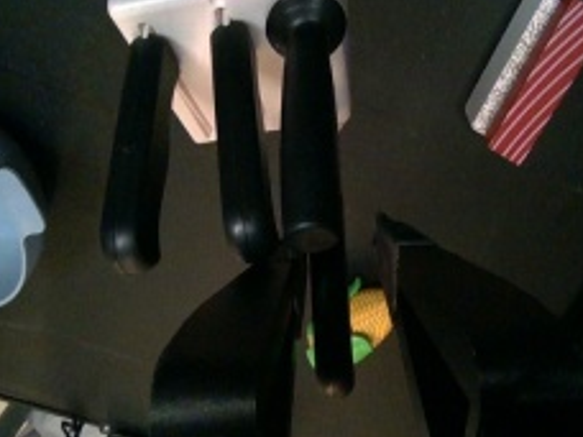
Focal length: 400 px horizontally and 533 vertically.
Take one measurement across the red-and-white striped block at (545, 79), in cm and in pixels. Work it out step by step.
True size: about 2.4 cm
Edges: (531, 72), (567, 91)
Apparent size = sqrt((567 - 531)^2 + (91 - 72)^2) = 41 px
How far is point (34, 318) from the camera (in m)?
0.383
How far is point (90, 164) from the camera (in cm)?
30.2
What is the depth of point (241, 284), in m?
0.097
